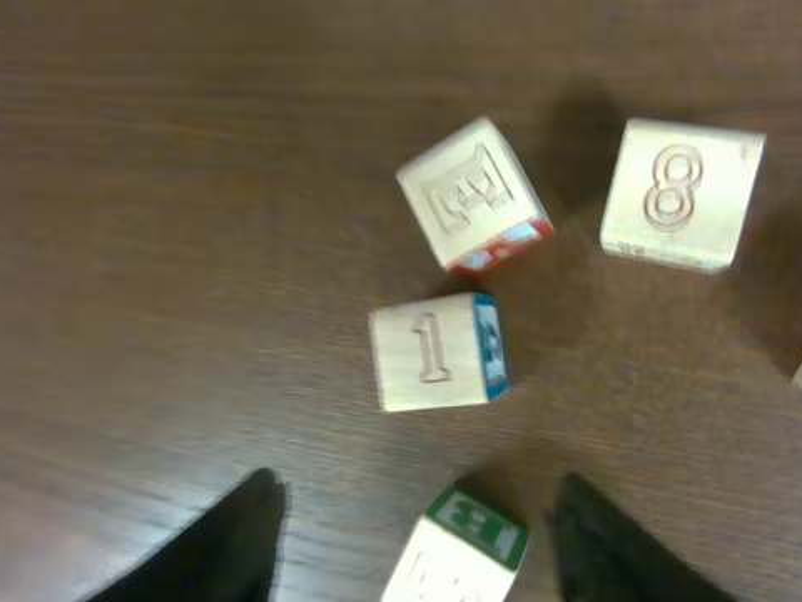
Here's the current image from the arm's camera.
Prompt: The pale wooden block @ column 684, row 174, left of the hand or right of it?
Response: Confirmed: right.

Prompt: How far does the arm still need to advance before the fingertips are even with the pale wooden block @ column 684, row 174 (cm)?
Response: I'd say 6 centimeters.

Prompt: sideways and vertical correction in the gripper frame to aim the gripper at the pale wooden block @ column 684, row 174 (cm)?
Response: The gripper should go 6 centimeters right and 4 centimeters up.

